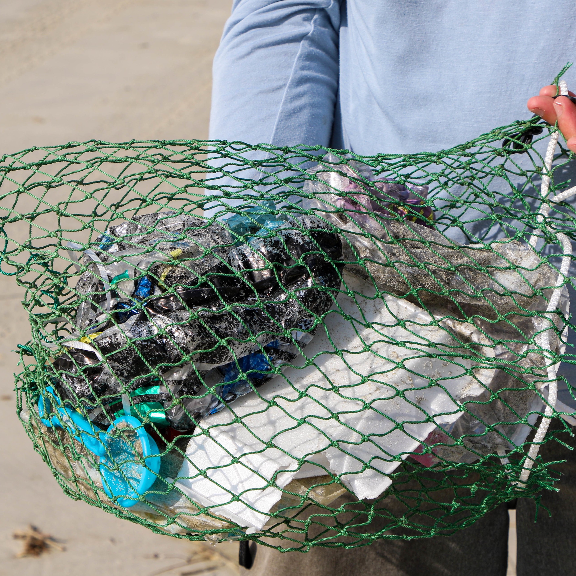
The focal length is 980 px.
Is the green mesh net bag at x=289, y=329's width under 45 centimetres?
yes
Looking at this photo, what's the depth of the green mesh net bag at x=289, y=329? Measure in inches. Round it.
26 inches
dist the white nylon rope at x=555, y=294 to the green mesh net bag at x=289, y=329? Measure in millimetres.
180 millimetres
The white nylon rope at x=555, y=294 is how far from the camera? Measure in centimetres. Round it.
66 centimetres
